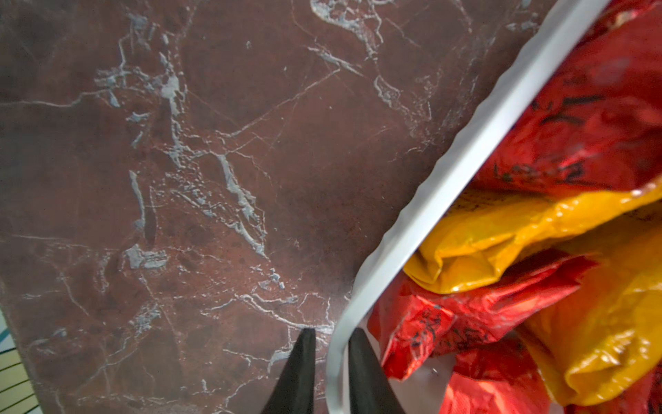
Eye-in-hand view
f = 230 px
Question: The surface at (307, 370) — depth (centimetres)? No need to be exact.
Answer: 7cm.

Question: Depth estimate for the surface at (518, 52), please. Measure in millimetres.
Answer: 120mm.

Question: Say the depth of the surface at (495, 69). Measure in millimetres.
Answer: 123mm.

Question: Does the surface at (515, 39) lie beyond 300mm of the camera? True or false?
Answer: False.

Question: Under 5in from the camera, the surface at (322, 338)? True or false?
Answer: False.

